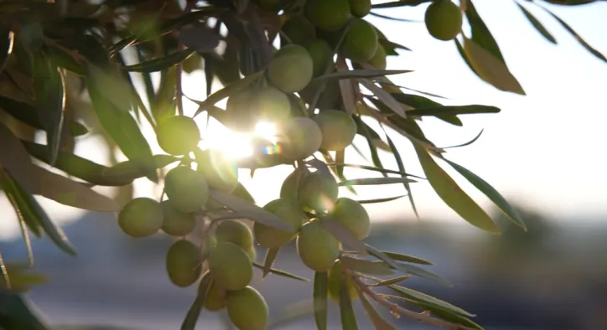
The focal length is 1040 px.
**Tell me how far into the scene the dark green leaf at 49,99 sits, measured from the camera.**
42.6 cm

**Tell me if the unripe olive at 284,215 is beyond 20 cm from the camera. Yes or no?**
Yes

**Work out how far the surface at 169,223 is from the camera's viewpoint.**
42.1 cm

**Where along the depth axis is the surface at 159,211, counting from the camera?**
42.1 cm

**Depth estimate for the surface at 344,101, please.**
43.8 cm

